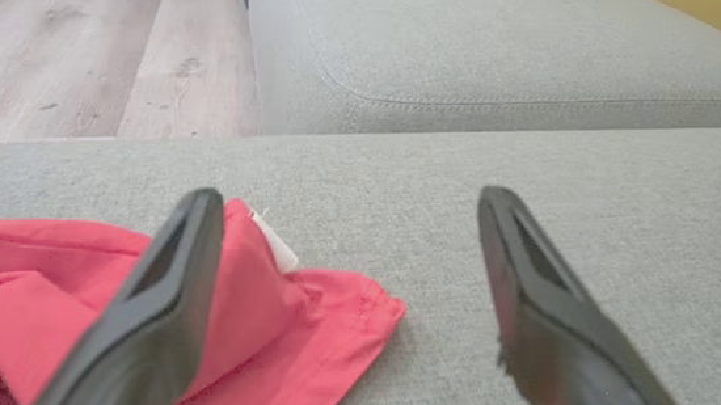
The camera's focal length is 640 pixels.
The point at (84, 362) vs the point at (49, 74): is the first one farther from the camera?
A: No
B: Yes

A

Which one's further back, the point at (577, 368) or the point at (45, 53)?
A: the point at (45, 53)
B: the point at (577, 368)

A

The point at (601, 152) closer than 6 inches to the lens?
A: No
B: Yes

A

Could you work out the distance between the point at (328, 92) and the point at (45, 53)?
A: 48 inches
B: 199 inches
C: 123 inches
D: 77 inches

A

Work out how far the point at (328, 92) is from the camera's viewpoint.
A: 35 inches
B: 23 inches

B

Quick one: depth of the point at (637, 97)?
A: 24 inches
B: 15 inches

A

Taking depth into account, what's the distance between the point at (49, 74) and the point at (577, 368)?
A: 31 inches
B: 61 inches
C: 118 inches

B

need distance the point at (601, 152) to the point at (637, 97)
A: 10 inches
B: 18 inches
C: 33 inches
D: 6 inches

A

